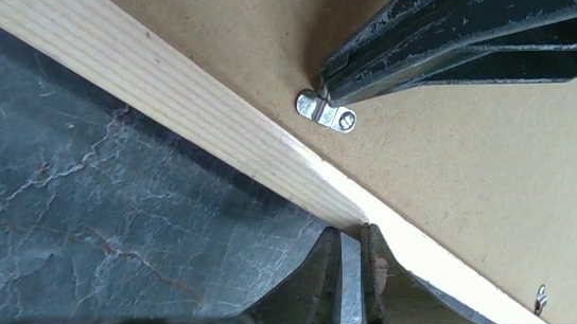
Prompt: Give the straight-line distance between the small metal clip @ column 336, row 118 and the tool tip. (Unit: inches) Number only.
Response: 1.5

